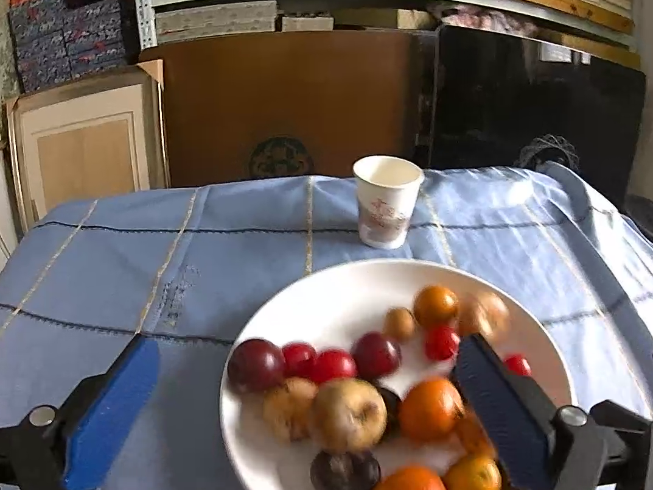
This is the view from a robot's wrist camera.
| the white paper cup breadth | 0.060 m. |
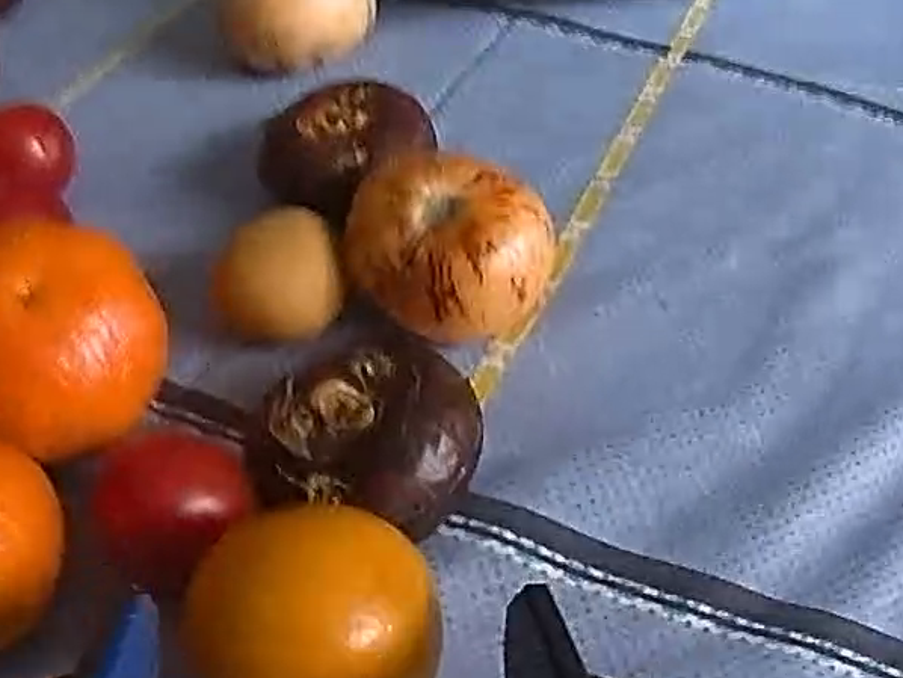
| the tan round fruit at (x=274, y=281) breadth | 0.025 m. |
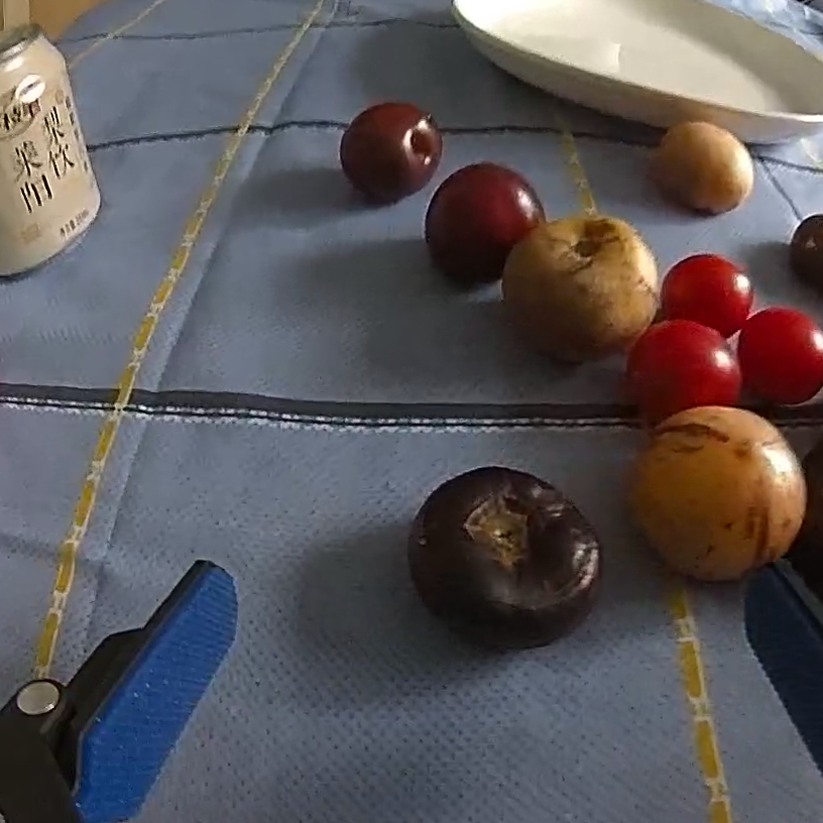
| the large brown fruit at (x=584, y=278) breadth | 0.045 m. |
